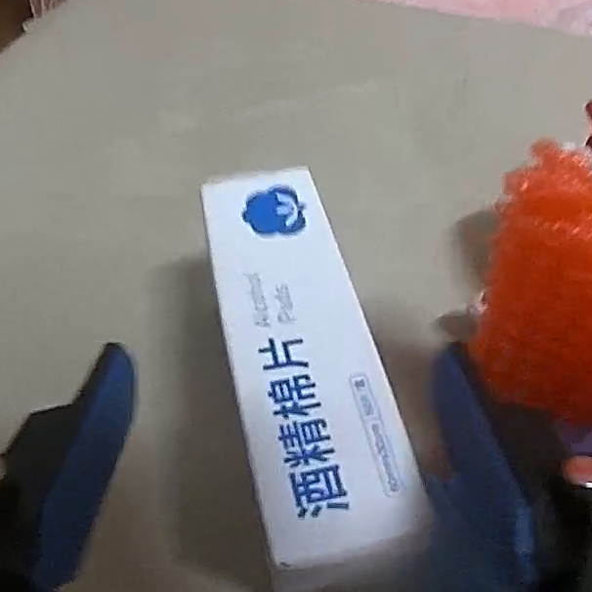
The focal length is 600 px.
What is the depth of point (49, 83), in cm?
31.6
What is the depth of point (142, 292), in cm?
20.7
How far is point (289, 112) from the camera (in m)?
0.284
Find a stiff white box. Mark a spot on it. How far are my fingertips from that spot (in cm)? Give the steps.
Where the fingertips would meet: pixel (285, 368), depth ≈ 13.1 cm
Stiff white box: pixel (338, 487), depth ≈ 10.0 cm
Ahead = object depth − fingertip depth = 10.0 − 13.1 = -3.1 cm
Right of the fingertips ≈ 1.0 cm
Down from the fingertips ≈ 1.5 cm
Total distance = √(ahead² + right² + down²) = √((-3.1)² + 1.0² + 1.5²) = 3.6 cm
